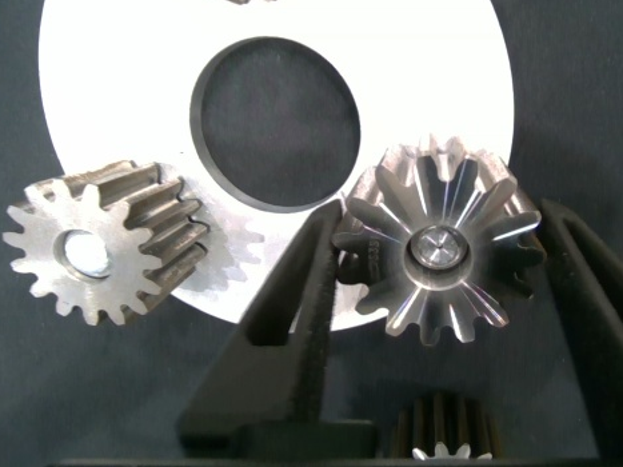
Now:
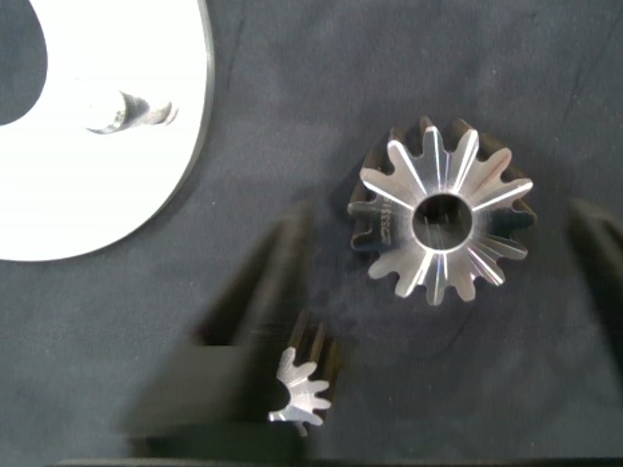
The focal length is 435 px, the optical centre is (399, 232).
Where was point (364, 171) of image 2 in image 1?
moved
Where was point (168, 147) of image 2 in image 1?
hidden
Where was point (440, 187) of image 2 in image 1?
moved
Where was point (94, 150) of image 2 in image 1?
hidden
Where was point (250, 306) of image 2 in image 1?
on the gripper
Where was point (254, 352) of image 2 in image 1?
on the gripper
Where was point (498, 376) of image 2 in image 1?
out of view
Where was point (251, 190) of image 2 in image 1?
hidden
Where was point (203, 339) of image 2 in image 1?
on the gripper
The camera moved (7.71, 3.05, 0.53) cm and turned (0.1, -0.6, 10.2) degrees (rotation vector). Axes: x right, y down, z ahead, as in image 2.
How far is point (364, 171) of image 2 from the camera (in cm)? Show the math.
Same point in image 1: it moved, so can't triangulate
Depth by eye ≈ 10.9 cm
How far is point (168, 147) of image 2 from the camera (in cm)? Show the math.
Same point in image 1: hidden, so can't triangulate
Depth by eye ≈ 13.3 cm
